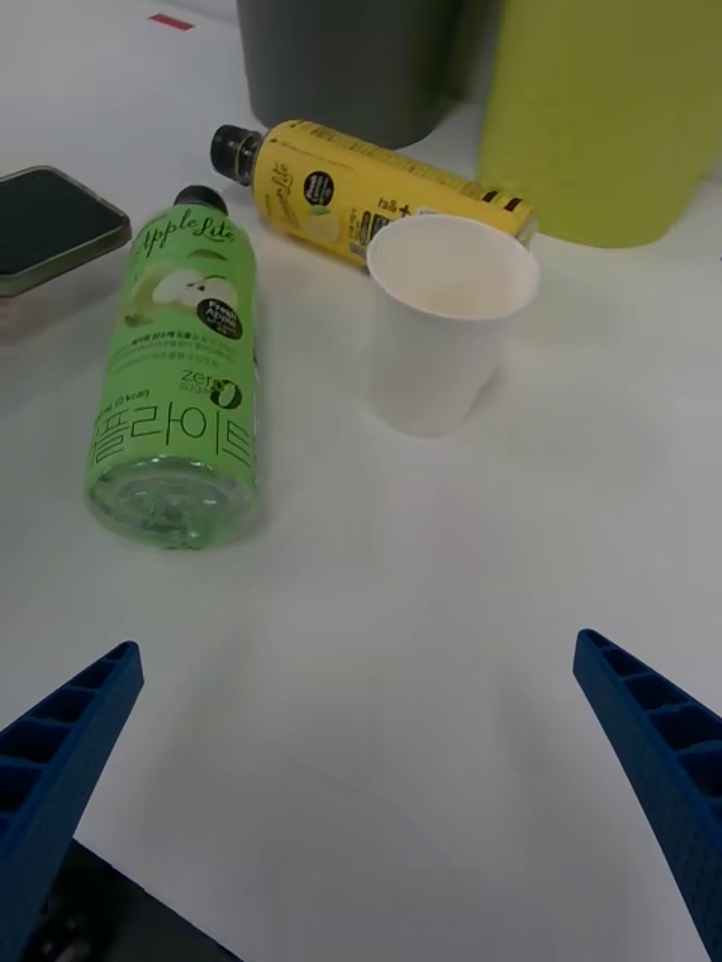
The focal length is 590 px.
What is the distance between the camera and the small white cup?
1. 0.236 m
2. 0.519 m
1

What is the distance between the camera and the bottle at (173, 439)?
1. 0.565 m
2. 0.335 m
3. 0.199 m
3

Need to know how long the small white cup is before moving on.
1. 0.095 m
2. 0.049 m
1

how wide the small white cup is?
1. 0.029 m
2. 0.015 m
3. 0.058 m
3

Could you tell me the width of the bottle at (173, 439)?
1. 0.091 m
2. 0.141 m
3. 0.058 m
3

